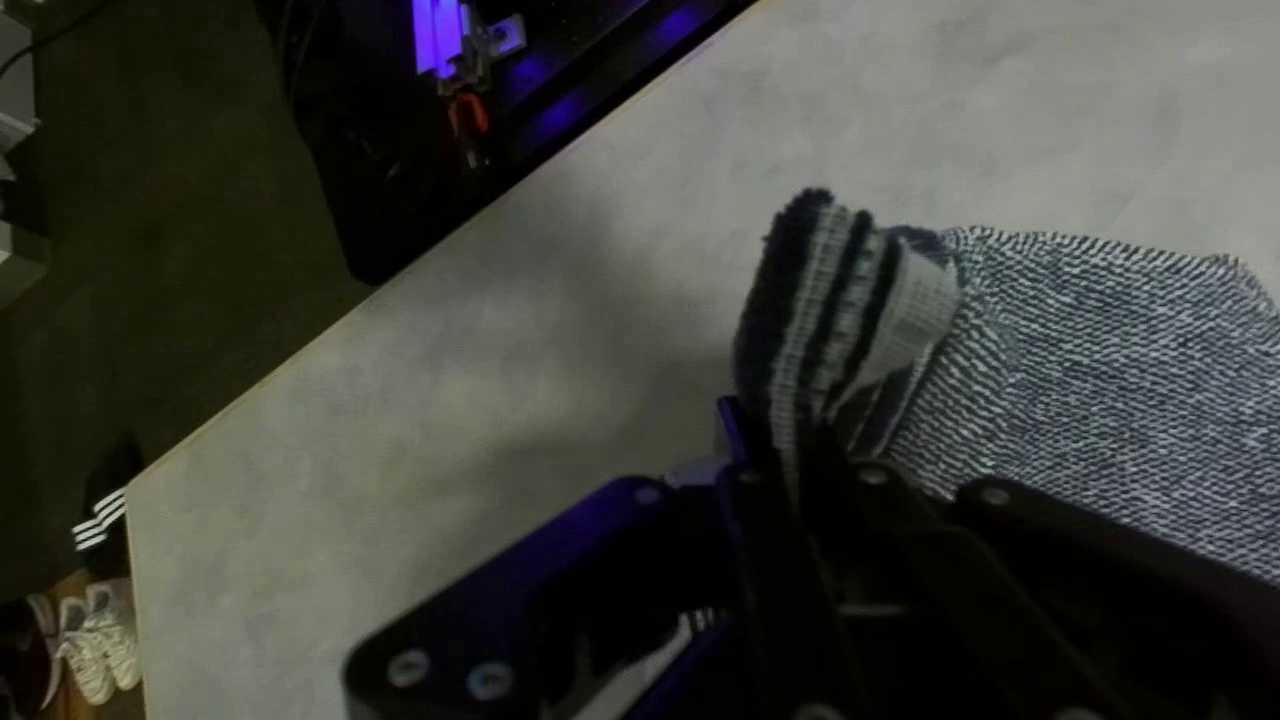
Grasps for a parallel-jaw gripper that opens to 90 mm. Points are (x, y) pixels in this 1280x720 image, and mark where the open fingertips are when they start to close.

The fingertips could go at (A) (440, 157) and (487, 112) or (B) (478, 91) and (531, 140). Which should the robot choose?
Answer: A

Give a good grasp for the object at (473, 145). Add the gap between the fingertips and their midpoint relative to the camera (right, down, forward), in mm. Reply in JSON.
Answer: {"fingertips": [[439, 183], [504, 120]], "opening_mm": 75, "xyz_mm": [-138, -174, 601]}

